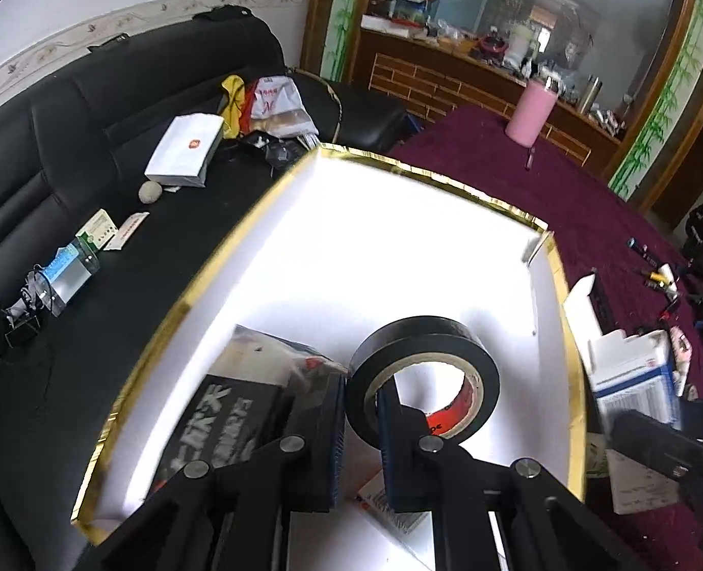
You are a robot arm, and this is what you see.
Q: From the camera, how far is the point at (436, 268), in mm? Roughly is fine.
A: 240 mm
Q: From the camera, how far is the point at (413, 464), in mm? Roughly is fine.
A: 71 mm
Q: From the camera, how far is the point at (454, 223), in mm? Roughly is fine.
A: 271 mm
Q: From the camera, how far is the point at (359, 461), in mm? Roughly is fine.
A: 136 mm
Q: From the camera, how far is the point at (155, 106), in mm? Roughly is fine.
A: 680 mm
